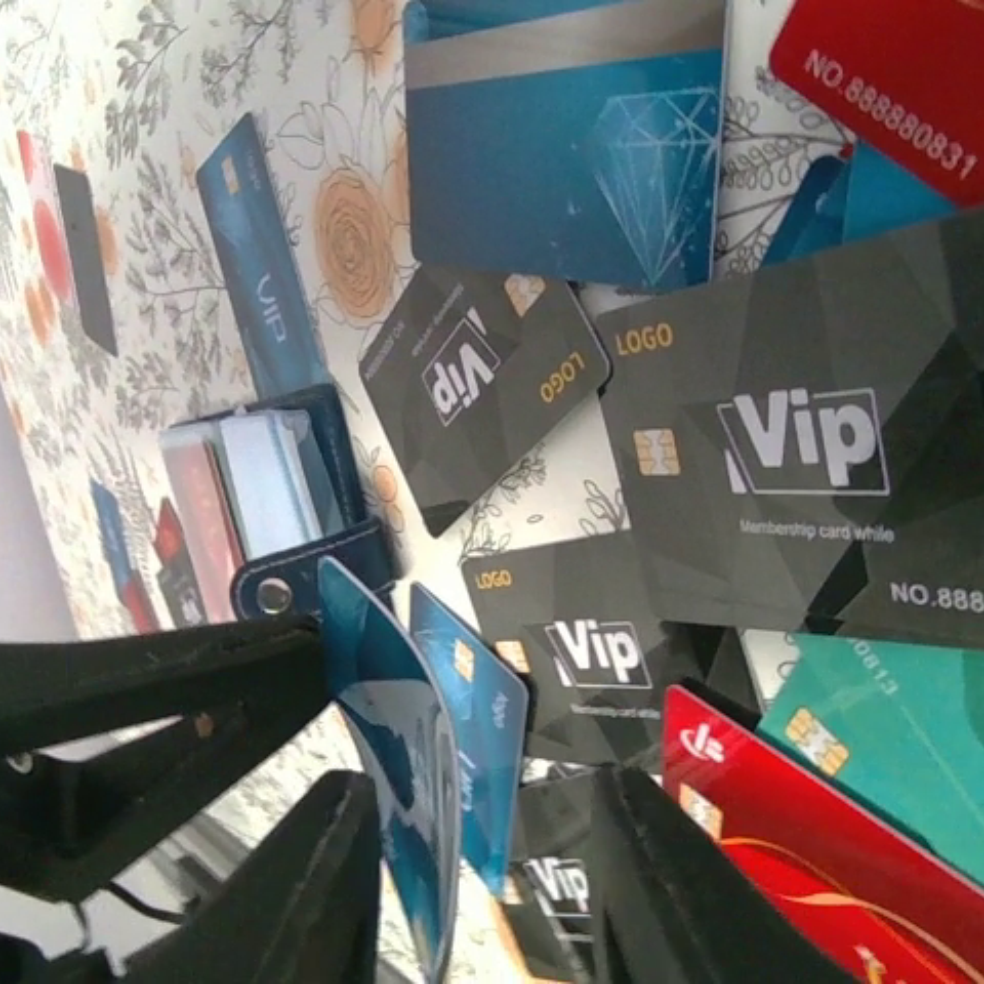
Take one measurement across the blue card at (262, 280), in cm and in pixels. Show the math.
Actual span ~ 8.0 cm
Endpoints: (223, 142), (294, 390)
Apparent span = sqrt((294 - 223)**2 + (390 - 142)**2) = 258 px
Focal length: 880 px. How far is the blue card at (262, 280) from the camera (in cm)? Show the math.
Depth = focal length * actual span / apparent span = 880 * 8.0 / 258 = 27.3 cm
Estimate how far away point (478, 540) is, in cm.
21.9
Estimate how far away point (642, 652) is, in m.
0.181
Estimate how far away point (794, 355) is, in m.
0.128
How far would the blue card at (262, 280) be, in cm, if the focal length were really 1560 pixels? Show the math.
Depth = focal length * actual span / apparent span = 1560 * 8.0 / 258 = 48.4 cm
